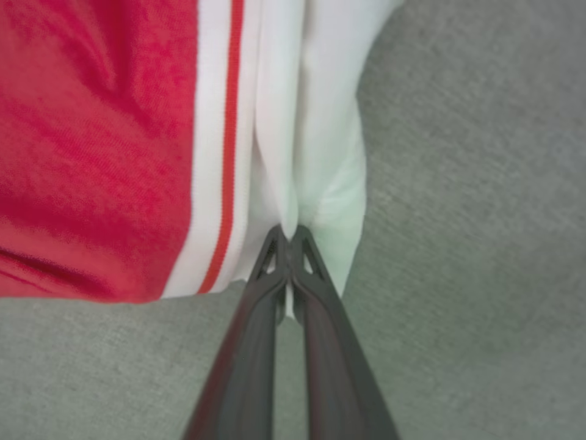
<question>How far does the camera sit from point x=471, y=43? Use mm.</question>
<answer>83 mm</answer>
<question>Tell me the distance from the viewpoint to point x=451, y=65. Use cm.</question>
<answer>8.3 cm</answer>
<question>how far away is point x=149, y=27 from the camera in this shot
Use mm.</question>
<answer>70 mm</answer>
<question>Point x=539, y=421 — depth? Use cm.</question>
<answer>13.9 cm</answer>
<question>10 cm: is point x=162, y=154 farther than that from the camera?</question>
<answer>no</answer>
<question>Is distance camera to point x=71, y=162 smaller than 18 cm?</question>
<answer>yes</answer>
